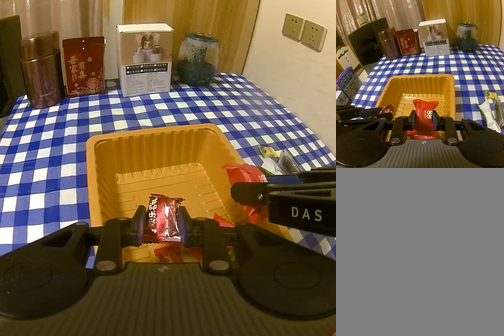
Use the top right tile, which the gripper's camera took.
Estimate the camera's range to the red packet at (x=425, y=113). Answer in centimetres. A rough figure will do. 13
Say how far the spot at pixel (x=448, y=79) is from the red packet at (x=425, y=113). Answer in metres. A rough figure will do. 0.17
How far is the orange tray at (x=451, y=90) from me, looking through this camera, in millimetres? 240
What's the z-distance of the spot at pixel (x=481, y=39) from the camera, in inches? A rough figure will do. 20
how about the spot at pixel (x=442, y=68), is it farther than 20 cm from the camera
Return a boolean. True
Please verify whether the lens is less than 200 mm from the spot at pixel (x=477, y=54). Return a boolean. False
